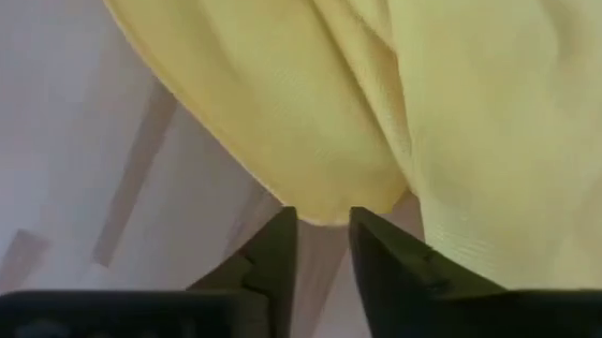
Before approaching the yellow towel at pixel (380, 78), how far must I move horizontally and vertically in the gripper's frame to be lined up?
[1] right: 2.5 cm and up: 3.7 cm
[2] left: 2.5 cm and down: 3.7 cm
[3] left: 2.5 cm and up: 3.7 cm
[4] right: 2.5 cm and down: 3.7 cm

[1]

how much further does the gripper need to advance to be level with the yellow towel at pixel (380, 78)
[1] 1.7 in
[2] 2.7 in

[1]

